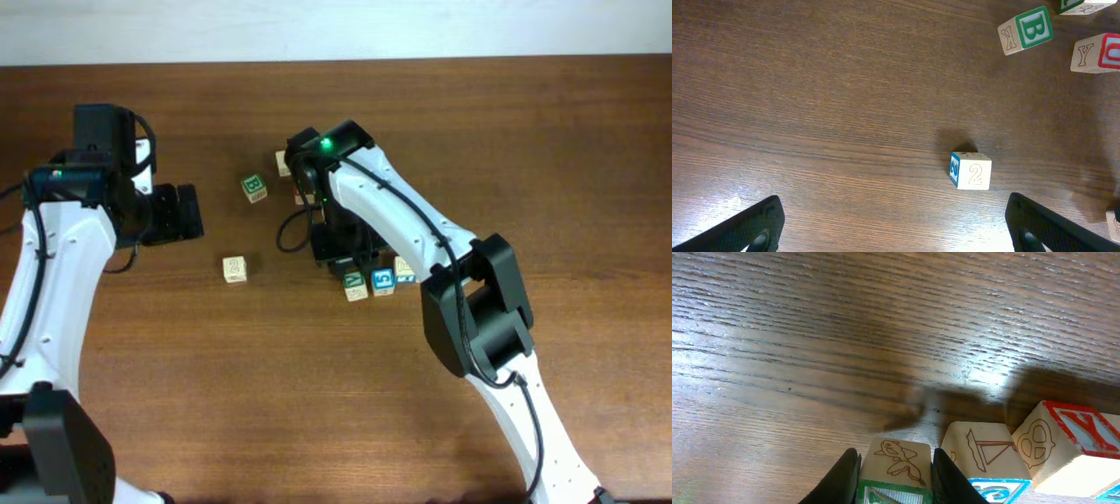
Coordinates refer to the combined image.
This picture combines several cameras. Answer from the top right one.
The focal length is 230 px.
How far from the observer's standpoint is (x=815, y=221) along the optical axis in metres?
0.242

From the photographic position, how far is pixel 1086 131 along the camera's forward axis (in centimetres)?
24.4

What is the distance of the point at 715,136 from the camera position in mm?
226

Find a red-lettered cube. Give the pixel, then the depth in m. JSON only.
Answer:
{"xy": [1099, 54], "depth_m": 0.204}

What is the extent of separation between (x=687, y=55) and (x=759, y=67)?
0.219 feet

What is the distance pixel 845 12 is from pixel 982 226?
0.873 ft

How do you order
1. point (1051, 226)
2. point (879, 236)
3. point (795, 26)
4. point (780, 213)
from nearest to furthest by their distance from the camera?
point (1051, 226), point (780, 213), point (795, 26), point (879, 236)

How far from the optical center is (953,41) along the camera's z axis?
0.740 feet

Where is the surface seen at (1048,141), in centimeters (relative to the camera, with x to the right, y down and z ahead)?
(16.5, 1.6, 24.3)

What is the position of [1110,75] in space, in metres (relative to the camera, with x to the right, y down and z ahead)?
(0.226, -0.054, 0.237)

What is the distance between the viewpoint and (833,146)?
23.3 cm

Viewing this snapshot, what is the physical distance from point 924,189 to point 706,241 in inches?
8.01

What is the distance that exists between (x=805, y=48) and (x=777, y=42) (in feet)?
0.089

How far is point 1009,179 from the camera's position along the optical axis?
246mm

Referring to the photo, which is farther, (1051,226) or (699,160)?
(699,160)

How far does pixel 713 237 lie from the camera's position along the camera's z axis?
62 millimetres

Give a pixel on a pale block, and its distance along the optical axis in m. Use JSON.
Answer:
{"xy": [970, 171], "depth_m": 0.211}

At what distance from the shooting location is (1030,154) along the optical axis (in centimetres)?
24.4
